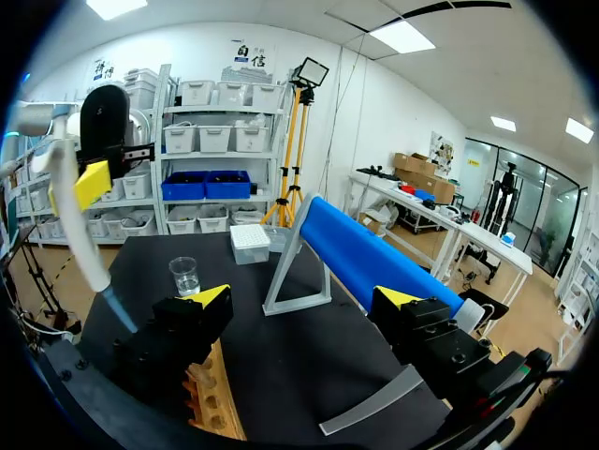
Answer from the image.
[INFO] pixel [237, 154] depth value: 5.2 feet
[INFO] pixel [407, 112] z distance from camera: 9.1 feet
[INFO] camera-nearest of pixel [321, 375] and pixel [171, 175]: pixel [321, 375]
[INFO] pixel [394, 188] or pixel [401, 113] in front: pixel [394, 188]
[INFO] pixel [312, 281] observed depth: 1.7 feet
[INFO] 3D dist pixel [407, 112] to pixel [401, 113]: 0.7 feet
[INFO] est. distance pixel [321, 375] to pixel [237, 154]: 5.5 feet
[INFO] direct distance pixel [312, 281]–pixel [394, 188]: 5.9 feet
